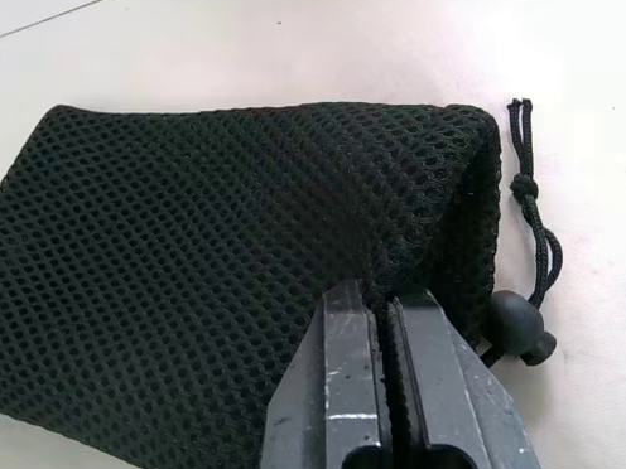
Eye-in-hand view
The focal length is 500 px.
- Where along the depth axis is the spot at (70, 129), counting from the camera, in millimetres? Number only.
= 147
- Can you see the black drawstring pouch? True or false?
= true
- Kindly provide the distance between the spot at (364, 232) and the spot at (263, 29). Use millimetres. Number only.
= 126
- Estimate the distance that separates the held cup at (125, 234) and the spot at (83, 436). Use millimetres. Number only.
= no held cup visible
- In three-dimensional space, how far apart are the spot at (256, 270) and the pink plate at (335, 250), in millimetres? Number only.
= pink plate not found
